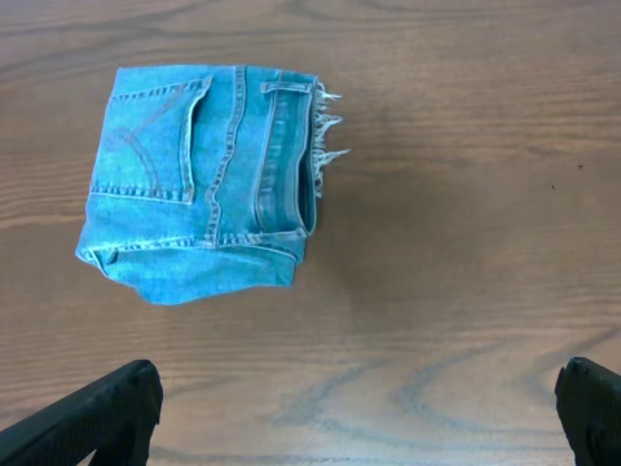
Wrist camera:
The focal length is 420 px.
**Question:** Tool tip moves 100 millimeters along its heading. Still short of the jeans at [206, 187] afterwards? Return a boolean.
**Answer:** true

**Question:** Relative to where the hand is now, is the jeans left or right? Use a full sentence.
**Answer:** Compared with the jaws, the jeans are off to the left.

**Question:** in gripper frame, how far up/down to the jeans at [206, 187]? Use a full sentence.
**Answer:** The up/down offset of the jeans at [206, 187] from the tool axis, in the gripper's own frame, is 62 millimeters down.

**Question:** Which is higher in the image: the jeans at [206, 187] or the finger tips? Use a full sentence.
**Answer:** The jeans at [206, 187] is higher in the image.

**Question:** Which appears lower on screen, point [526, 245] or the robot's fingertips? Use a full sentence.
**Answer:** In the image, the robot's fingertips appear lower than point [526, 245].

